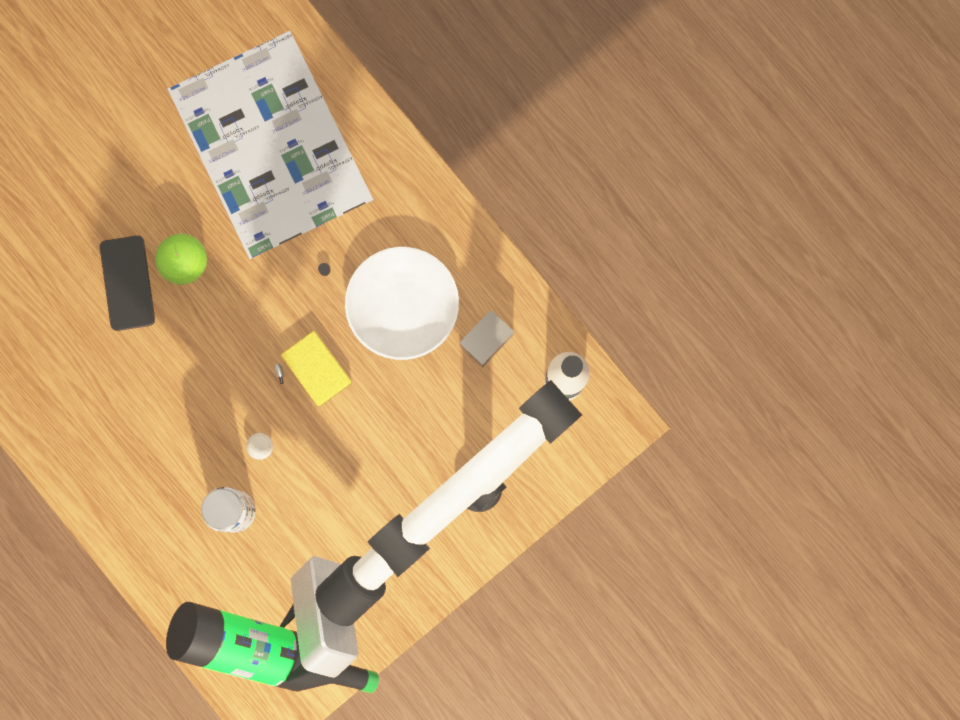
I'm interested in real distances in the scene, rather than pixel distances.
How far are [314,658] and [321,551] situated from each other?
45.7 cm

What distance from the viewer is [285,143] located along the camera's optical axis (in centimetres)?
273.6

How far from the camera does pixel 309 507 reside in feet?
8.783

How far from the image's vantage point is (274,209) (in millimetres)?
2725

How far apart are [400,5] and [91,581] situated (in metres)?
1.308

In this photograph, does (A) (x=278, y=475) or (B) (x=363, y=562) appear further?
(A) (x=278, y=475)

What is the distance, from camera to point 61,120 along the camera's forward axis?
273.9cm

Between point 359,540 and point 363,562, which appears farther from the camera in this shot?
point 359,540

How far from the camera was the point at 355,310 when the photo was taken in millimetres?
2687

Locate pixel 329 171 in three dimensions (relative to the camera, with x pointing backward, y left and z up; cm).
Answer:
(-273.2, 23.2, 29.0)

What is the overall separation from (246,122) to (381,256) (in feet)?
0.992

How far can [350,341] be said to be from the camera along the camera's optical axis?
2.704 metres

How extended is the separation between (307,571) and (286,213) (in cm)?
66.3

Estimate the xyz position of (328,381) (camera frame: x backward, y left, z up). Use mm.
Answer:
(-2672, 228, -32)

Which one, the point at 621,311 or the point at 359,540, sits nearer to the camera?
the point at 359,540

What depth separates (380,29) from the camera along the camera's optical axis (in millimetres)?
3603

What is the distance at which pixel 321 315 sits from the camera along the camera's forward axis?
270.8 cm

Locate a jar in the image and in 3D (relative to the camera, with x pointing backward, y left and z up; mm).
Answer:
(228,510), at (-2532, 359, -215)
